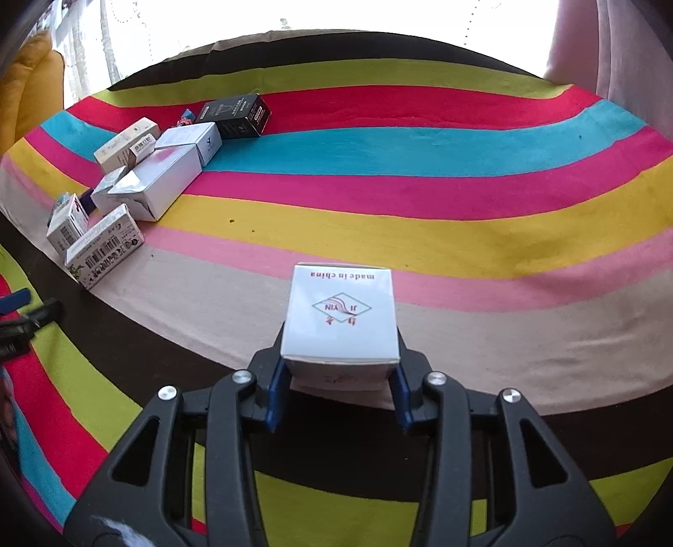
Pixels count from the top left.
**Question:** The striped cloth at (421,219) or the black box at (236,112), which one's closer?
**Answer:** the striped cloth

**Question:** Is the large white box at (160,181) nearer to the point the photo was taken from than the point at (353,464)? Return a boolean.
**Answer:** false

**Question:** Give the depth of the point at (150,214) relative to the camera. No need to be exact.
**Answer:** about 0.17 meters

**Question:** Along the viewing direction, how far away is the point at (504,249)? No need to be exact.
**Answer:** about 0.15 meters

**Question:** How far is it from the point at (150,214) over to the black box at (236,112)? No need to be exact.
**Answer:** about 0.14 meters

**Question:** Camera-to-point at (174,285) range? No need to be exact.
**Answer:** about 0.14 meters

**Question:** Where along the depth axis is the point at (430,232), counting from the camera? No need to be exact.
**Answer:** about 0.16 meters

